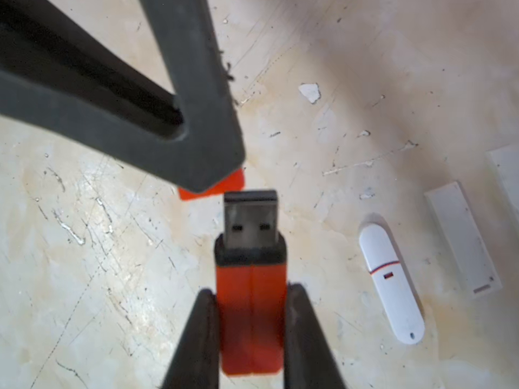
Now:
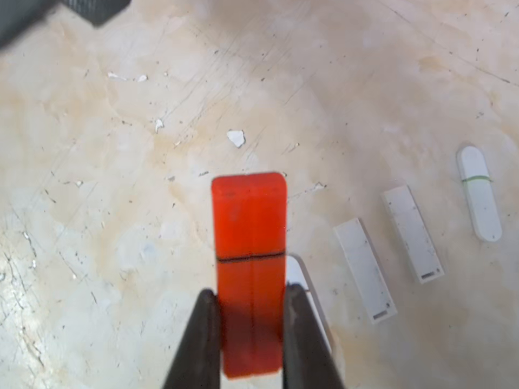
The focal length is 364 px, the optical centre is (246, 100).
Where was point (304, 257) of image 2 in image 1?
[392, 224]
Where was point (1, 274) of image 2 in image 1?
[81, 238]
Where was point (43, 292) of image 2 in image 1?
[122, 256]
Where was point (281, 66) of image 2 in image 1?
[361, 1]
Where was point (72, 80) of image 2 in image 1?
[125, 34]
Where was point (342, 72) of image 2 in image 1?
[438, 4]
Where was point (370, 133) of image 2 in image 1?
[474, 79]
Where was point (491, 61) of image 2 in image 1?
out of view
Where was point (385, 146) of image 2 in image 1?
[492, 95]
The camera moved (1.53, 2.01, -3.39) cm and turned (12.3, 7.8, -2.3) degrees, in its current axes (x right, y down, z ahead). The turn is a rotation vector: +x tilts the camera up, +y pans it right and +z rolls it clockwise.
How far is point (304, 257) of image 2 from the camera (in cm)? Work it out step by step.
Match in image 1: (392, 224)
Lens distortion: small, but non-square pixels can throw off triangulation
Depth ~ 23.5 cm
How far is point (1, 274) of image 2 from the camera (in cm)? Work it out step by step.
Match in image 1: (81, 238)
Lens distortion: small, but non-square pixels can throw off triangulation
Depth ~ 21.7 cm
